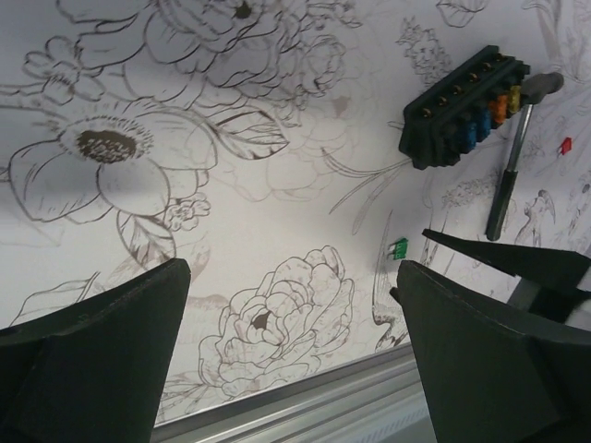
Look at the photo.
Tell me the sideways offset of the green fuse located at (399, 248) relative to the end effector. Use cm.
9.5 cm right
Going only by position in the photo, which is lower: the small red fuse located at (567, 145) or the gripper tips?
The gripper tips
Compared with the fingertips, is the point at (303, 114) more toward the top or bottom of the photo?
Top
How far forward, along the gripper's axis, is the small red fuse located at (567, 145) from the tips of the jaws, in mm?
Approx. 249 mm
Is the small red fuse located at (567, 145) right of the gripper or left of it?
Right
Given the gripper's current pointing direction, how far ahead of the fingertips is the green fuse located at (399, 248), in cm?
Approx. 10.0 cm
